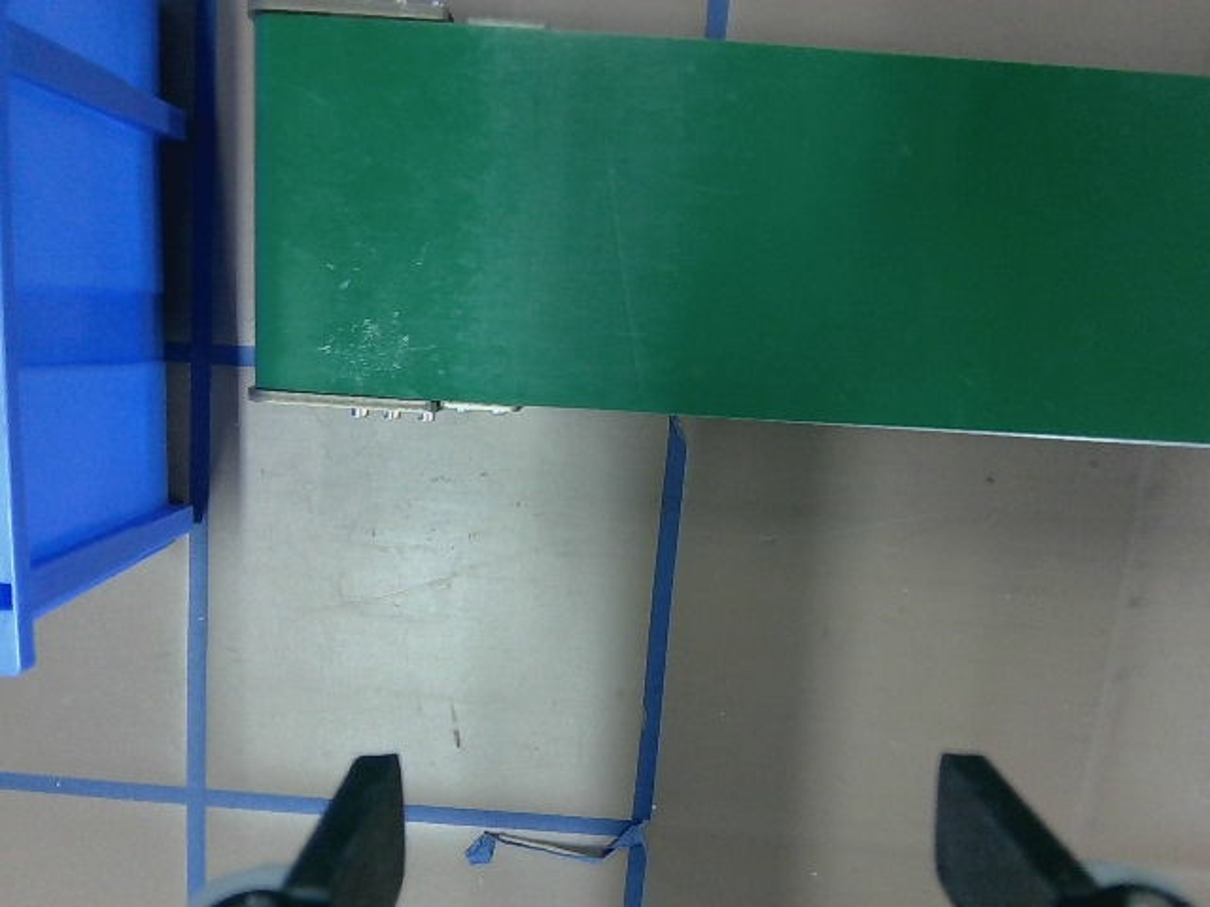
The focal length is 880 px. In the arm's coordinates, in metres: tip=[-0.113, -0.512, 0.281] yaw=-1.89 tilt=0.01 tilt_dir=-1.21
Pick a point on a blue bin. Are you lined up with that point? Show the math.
Blue bin: pixel (86, 511)
Going straight down, the gripper lands at: (633, 510)
Offset right in the image: about -0.232 m
Offset up in the image: about 0.019 m
Image right, in the arm's axes = (cos(yaw), sin(yaw)) = (cos(-1.89), sin(-1.89)) = (-0.314, -0.949)
Image up, in the arm's axes = (-sin(yaw), cos(yaw)) = (0.949, -0.314)
Move = offset right * image right + offset up * image up = -0.232 * (-0.314, -0.949) + 0.019 * (0.949, -0.314) = (0.091, 0.214) m
Goal = tip + move = (-0.113, -0.512) + (0.091, 0.214) = (-0.022, -0.298) m
Length of the move = sqrt(0.091^2 + 0.214^2) = 0.233 m
Lined up (within 0.02 m)? 0.233 >= 0.02, so no
